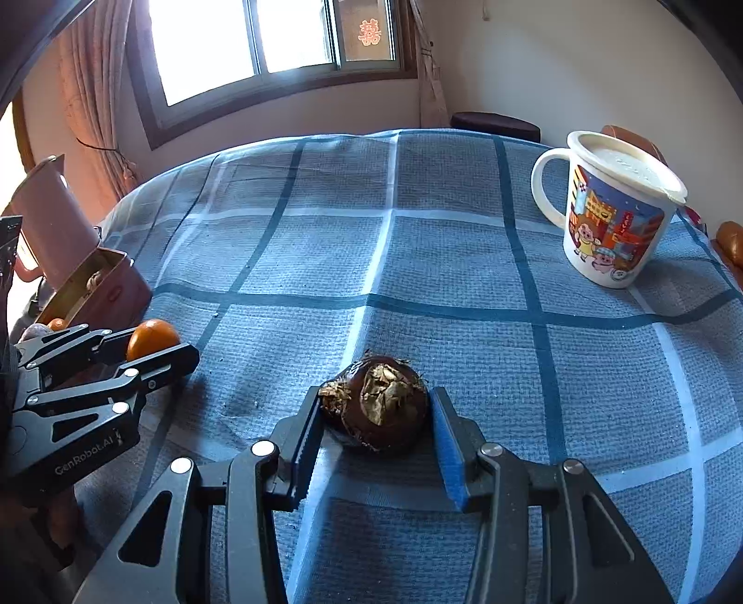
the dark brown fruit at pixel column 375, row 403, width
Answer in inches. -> 1.5 inches
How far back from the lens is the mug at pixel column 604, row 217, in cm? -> 12.8 centimeters
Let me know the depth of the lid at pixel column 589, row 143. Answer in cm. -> 13.2 centimeters
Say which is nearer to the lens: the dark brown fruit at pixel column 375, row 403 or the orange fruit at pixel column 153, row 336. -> the dark brown fruit
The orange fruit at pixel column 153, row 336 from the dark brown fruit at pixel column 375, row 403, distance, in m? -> 0.134 meters
